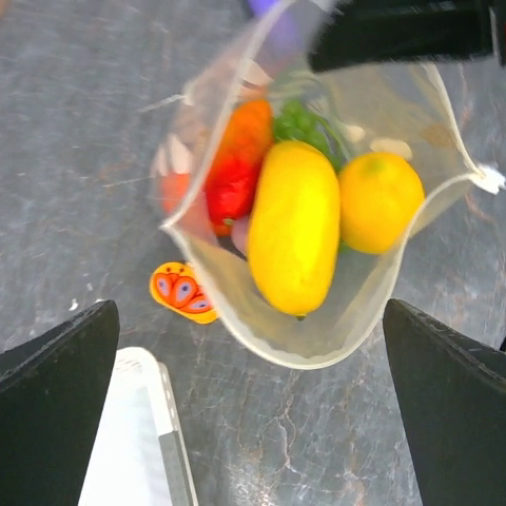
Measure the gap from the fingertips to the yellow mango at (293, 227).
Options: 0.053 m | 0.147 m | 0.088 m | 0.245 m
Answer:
0.147 m
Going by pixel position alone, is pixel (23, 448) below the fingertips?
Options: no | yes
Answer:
yes
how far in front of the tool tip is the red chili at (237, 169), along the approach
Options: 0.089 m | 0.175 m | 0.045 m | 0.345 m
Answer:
0.175 m
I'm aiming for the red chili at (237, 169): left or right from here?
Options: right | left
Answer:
left
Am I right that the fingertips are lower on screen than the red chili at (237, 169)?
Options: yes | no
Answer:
yes
